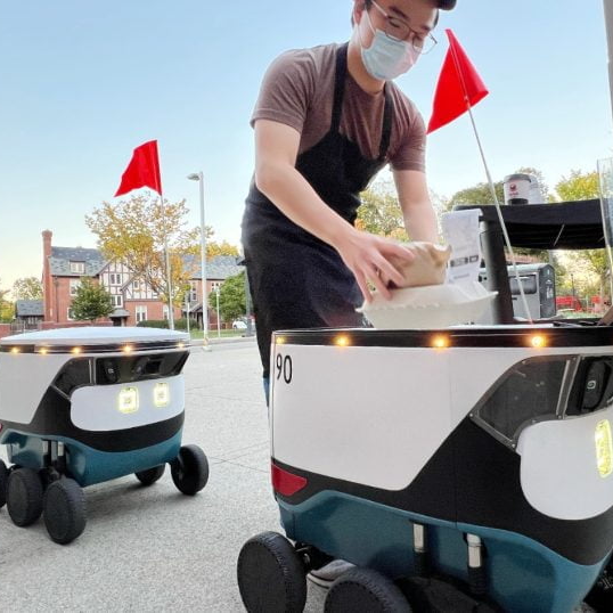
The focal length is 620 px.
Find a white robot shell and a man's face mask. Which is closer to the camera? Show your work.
White robot shell: pixel (90, 399), depth ≈ 160.6 cm
Man's face mask: pixel (385, 52), depth ≈ 119.0 cm
Comparison: 119.0 < 160.6
Closer: man's face mask
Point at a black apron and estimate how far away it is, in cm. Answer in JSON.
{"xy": [297, 252], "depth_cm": 132.3}
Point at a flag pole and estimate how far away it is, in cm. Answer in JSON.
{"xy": [490, 180], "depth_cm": 121.2}
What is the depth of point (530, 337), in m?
0.838
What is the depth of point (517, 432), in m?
0.868
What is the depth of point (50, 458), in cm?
166.3
